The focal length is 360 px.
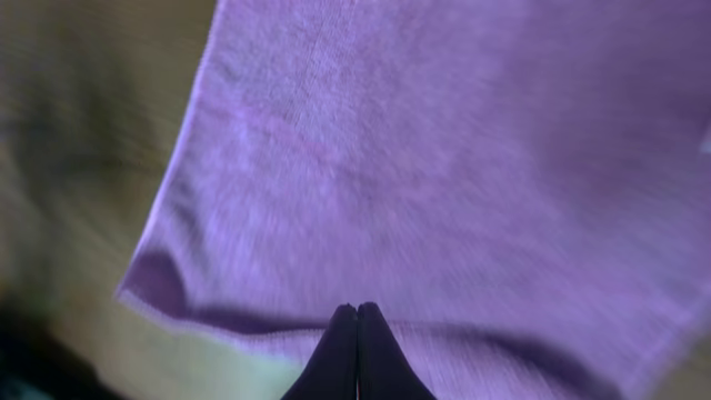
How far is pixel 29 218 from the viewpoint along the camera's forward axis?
0.30m

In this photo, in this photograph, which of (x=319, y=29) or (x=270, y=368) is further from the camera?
(x=270, y=368)

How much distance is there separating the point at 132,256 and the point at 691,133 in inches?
14.03

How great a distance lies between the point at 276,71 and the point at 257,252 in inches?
4.68

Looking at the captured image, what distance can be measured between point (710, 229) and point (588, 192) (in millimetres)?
55

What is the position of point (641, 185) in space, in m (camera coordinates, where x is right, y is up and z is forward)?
(0.143, 0.007, 0.177)

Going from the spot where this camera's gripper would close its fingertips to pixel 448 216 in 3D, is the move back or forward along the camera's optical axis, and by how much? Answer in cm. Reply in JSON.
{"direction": "forward", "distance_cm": 11.1}

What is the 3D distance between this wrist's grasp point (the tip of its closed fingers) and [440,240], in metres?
0.12

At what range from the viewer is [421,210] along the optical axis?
209 millimetres

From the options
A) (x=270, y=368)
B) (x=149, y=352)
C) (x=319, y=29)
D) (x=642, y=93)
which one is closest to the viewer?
(x=642, y=93)

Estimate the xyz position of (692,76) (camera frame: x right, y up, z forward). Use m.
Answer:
(0.157, 0.056, 0.165)

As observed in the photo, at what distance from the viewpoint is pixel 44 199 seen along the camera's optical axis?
0.30m

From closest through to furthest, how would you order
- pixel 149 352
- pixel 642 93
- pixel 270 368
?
pixel 642 93
pixel 270 368
pixel 149 352

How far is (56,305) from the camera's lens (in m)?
0.31

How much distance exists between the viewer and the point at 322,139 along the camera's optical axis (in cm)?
22.0

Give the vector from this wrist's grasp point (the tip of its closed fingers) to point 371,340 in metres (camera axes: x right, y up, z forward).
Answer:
(0.004, 0.007, -0.023)

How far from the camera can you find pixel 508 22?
18.3 cm

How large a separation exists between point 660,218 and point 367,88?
0.540 feet

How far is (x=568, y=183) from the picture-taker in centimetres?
18.6

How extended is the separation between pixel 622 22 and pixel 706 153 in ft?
0.24

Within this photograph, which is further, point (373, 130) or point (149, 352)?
point (149, 352)

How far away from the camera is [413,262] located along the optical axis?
21.5cm

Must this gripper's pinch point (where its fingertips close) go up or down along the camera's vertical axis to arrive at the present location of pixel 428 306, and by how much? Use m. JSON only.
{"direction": "down", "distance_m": 0.030}

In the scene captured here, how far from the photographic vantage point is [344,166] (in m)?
0.22

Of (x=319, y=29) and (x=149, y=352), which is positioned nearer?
(x=319, y=29)

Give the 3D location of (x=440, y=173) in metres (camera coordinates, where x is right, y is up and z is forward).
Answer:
(0.050, 0.014, 0.203)
